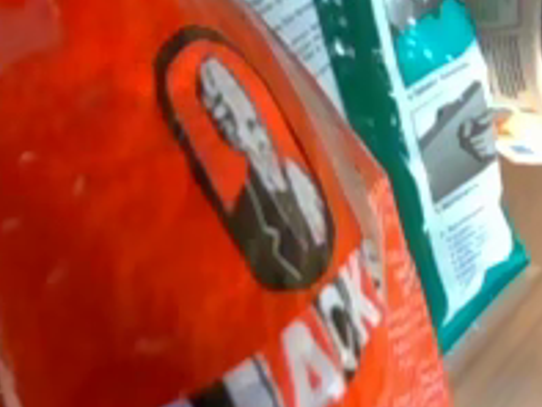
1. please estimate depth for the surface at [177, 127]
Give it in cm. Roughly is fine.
7 centimetres or so.
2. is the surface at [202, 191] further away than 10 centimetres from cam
Nope
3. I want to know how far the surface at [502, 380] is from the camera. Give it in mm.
484 millimetres or so.
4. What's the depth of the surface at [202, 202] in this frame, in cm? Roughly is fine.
About 7 centimetres.
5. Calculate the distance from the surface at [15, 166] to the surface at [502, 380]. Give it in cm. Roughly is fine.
It comes to 45 centimetres.
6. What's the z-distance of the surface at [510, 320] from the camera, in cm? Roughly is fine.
Looks like 49 centimetres.
